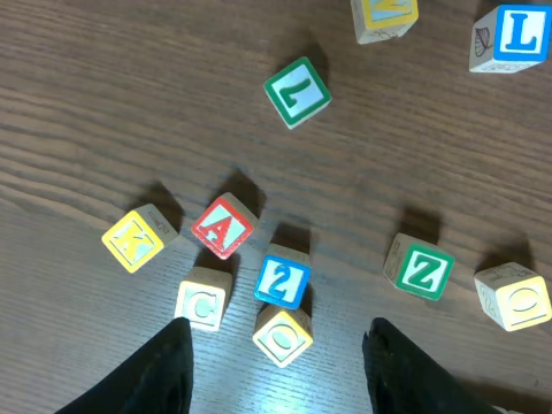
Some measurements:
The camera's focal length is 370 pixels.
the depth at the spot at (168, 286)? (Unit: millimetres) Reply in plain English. The spot at (168, 286) sits 268 mm from the camera.
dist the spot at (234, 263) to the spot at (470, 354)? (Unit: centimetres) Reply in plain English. Straight-line distance, the spot at (234, 263) to the spot at (470, 354): 18.2 cm.
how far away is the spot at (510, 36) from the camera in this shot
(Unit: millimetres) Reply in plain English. The z-distance from the camera to the spot at (510, 36) is 207 mm.
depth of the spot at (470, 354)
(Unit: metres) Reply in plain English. In this image, the depth of the spot at (470, 354) is roughly 0.266 m.
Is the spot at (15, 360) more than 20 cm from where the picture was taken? yes
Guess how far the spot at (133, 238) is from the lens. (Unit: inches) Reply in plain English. The distance between the lens and the spot at (133, 238) is 9.2 in.
